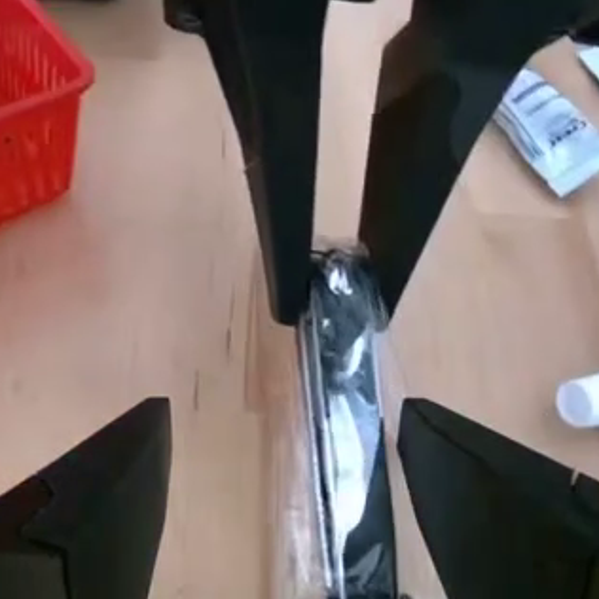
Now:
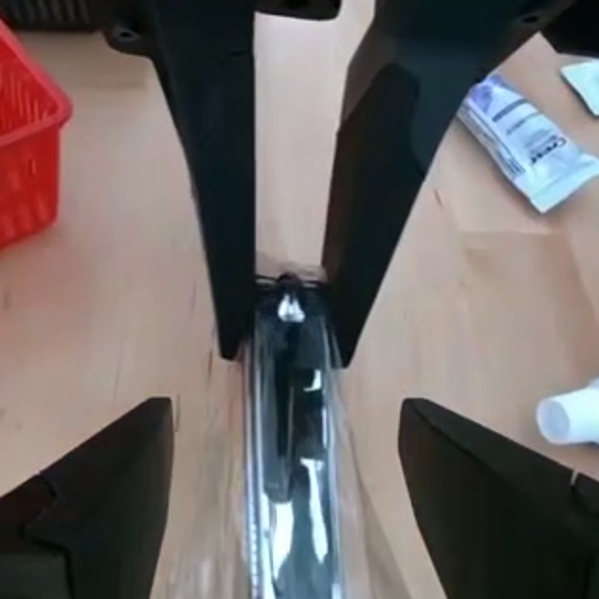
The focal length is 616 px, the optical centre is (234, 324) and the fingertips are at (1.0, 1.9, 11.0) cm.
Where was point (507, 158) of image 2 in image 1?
[526, 140]
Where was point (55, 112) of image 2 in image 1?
[76, 79]
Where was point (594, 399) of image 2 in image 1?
out of view
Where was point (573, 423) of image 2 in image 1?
[594, 406]
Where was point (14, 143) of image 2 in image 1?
[32, 109]
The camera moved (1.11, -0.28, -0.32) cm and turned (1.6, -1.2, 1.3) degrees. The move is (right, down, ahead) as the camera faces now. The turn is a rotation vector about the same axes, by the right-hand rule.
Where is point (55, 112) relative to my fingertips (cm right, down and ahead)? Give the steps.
In image 1: (76, 79)
Lens distortion: small
With the camera's turn undone = (76, 79) rotated by (-1.6, 1.2, -1.3) degrees = (86, 103)
Disparity in x = 86 − 55 = 31 px
Pixels from centre = 86 − 234 = -148 px
Depth = (focal length × move right − pixels from centre × move ahead) ÷ disparity = (616 × 1.11 − (-148) × (-0.32)) ÷ 31 = (683.76 − 47.36) ÷ 31 = 636.4 ÷ 31 = 20.5 cm
Right of the camera = (x − centre x) × depth ÷ focal length = (55 − 234) × 20.5 ÷ 616 = -6.0 cm
Down from the camera = (y − centre y) × depth ÷ focal length = (112 − 324) × 20.5 ÷ 616 = -7.1 cm
Offset = (right, down, depth) − fingertips = (-6.0, -7.1, 20.5) − (1.0, 1.9, 11.0) = (-7.0, -9.0, 9.5) cm
If I closed now, would that point be between the fingertips? no
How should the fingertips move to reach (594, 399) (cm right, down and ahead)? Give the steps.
In image 1: out of view, so can't triangulate
Depth by eye ≈ 19.3 cm
Right of the camera = (x − centre x) × depth ÷ focal length = (594 − 234) × 19.3 ÷ 616 = 11.3 cm
Down from the camera = (y − centre y) × depth ÷ focal length = (399 − 324) × 19.3 ÷ 616 = 2.3 cm
Offset = (right, down, depth) − fingertips = (11.3, 2.3, 19.3) − (1.0, 1.9, 11.0) = (10.3, 0.4, 8.3) cm
If I closed now, would that point be between the fingertips? no
